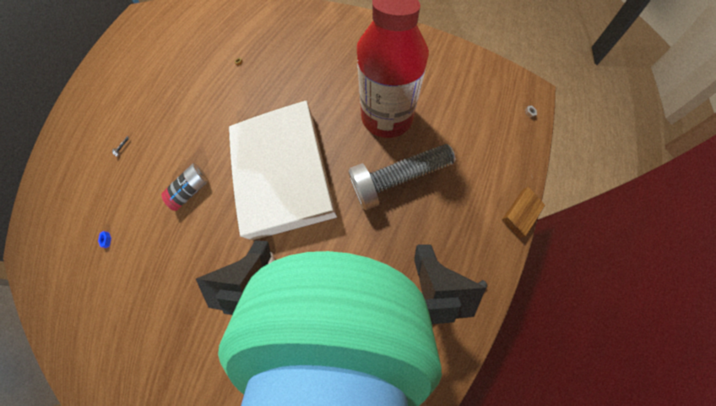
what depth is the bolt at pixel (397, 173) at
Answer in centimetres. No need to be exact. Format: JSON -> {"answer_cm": 22}
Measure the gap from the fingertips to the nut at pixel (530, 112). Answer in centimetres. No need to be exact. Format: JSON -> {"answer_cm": 27}
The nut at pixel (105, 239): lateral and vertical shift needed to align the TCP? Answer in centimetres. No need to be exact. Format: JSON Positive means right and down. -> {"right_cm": -32, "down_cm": 5}
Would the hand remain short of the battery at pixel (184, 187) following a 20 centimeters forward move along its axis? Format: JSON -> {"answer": false}
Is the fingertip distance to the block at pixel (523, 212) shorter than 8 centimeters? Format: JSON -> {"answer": false}
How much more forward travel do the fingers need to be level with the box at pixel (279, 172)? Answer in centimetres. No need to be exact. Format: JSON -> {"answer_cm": 9}
